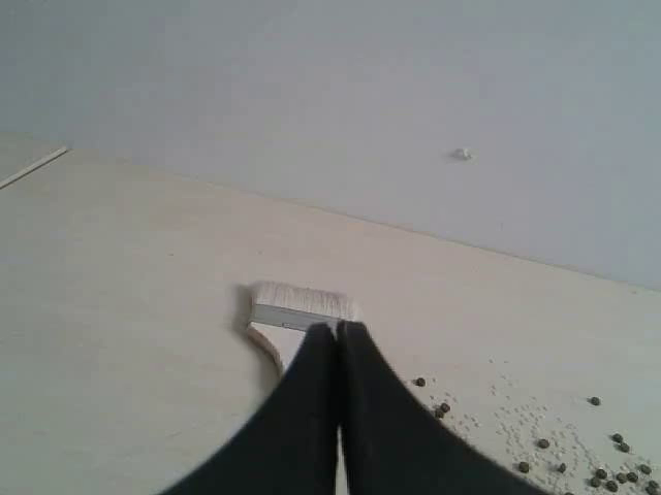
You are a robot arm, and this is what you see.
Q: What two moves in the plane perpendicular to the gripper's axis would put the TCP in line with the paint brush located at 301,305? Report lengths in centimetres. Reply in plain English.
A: In the tool frame, pointing the fingers straight at the paint brush located at 301,305 calls for a shift of 3 cm left and 18 cm down.
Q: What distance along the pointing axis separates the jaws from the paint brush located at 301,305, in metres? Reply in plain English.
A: To be level with the paint brush located at 301,305, the gripper must still advance 0.34 m.
